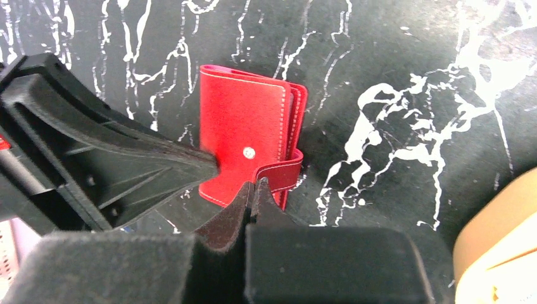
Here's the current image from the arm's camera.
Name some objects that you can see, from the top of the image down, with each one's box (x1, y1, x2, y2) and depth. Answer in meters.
1. red leather wallet: [199, 65, 307, 209]; 0.178 m
2. yellow container: [453, 168, 537, 304]; 0.110 m

